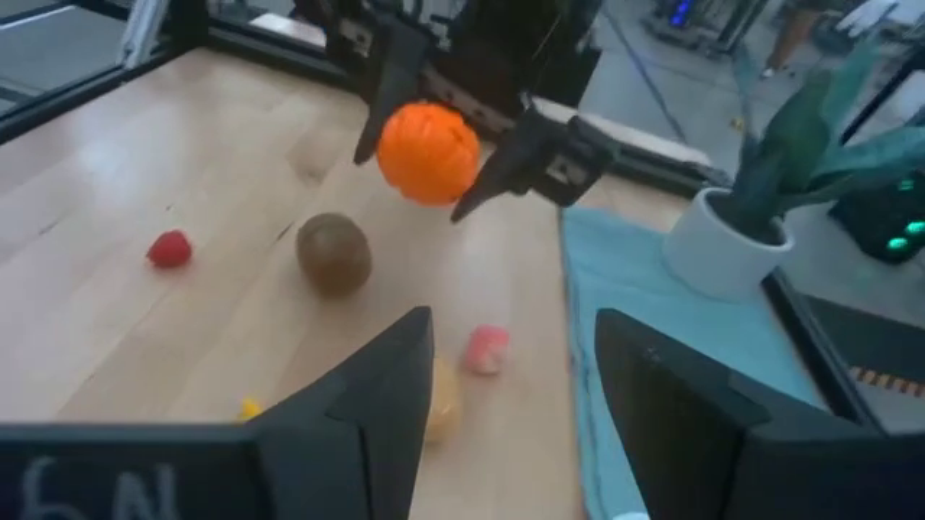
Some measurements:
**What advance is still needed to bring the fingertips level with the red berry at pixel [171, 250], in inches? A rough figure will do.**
8 inches

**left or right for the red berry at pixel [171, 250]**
left

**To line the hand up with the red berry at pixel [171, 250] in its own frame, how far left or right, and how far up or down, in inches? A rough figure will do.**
left: 8 inches; down: 2 inches

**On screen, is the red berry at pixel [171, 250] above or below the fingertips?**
above

